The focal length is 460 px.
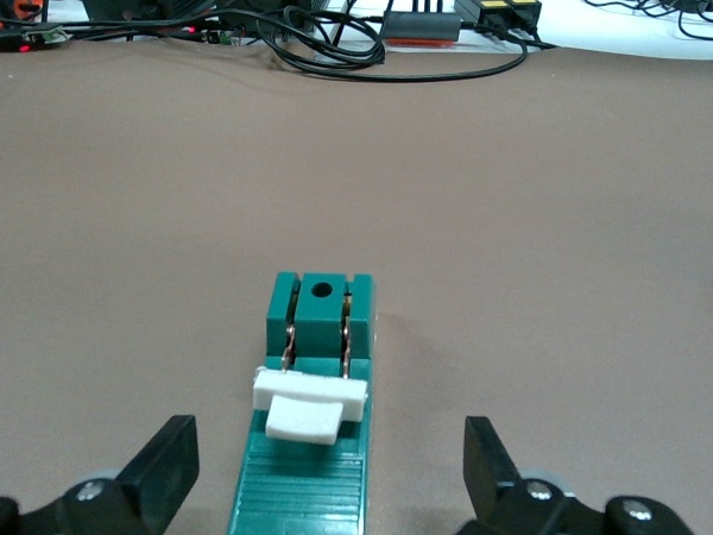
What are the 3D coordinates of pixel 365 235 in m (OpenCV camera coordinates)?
(0.006, -0.020, 0.289)

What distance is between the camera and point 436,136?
38.1cm

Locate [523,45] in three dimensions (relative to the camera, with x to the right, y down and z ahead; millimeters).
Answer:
(192, -255, 524)

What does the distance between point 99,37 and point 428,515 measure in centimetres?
64.1

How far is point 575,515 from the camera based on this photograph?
101mm

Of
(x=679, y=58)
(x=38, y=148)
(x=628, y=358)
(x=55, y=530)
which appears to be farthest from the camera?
(x=679, y=58)

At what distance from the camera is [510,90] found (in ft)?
1.46

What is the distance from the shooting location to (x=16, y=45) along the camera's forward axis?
54.7 centimetres

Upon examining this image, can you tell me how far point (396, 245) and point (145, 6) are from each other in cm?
53.6

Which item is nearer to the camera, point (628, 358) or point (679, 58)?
point (628, 358)

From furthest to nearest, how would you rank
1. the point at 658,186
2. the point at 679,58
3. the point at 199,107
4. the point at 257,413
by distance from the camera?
1. the point at 679,58
2. the point at 199,107
3. the point at 658,186
4. the point at 257,413

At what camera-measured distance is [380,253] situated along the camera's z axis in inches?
10.86

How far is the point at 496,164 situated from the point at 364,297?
211 millimetres

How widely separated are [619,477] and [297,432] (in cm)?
13.0

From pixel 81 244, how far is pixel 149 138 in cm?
13.6

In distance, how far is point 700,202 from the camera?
1.003ft

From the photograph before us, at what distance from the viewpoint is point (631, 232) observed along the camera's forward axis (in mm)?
285

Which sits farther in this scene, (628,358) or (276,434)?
(628,358)

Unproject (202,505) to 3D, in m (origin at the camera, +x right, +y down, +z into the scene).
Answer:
(-0.058, 0.090, 0.174)

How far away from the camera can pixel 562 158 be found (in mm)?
351

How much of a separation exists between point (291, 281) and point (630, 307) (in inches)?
7.06

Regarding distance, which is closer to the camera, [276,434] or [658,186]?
[276,434]

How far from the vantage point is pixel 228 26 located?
0.56 metres
